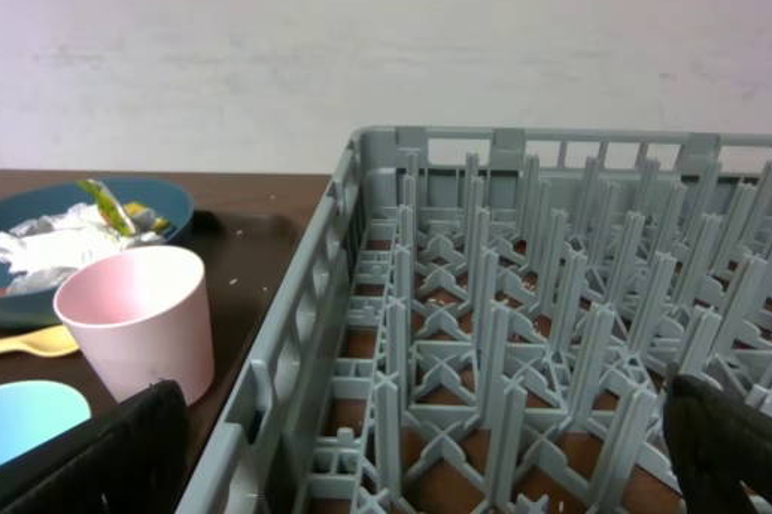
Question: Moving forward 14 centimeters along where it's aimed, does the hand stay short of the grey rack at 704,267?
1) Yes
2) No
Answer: 1

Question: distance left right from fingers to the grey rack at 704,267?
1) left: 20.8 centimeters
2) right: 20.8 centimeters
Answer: 2

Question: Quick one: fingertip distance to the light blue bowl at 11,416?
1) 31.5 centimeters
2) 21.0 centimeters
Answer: 2

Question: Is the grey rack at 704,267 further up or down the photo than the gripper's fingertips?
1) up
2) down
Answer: 1

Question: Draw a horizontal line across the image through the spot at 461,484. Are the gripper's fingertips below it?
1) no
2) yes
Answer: 1

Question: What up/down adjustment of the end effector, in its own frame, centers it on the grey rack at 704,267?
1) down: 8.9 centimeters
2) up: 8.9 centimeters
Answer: 1

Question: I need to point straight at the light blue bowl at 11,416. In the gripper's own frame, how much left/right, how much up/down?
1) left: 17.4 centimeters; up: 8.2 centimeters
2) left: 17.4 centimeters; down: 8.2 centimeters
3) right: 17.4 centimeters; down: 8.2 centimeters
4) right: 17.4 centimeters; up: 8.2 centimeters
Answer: 2

